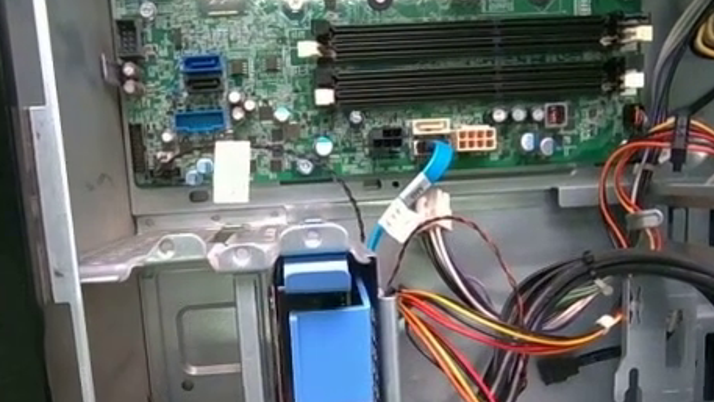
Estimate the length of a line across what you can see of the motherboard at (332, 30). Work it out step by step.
Real size ≈ 23.6 cm
Endpoints: (117, 36), (643, 23)
Size in the image = √((643 - 117)² + (36 - 23)²) = 526 px
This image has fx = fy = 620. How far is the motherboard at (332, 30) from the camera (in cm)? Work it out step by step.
Distance = focal length · real size / size in the image = 620 · 23.6 / 526 = 27.8 cm
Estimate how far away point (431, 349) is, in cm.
25.6
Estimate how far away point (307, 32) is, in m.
0.282
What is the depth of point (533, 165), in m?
0.303
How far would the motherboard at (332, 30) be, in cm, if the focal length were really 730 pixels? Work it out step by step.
Distance = focal length · real size / size in the image = 730 · 23.6 / 526 = 32.8 cm
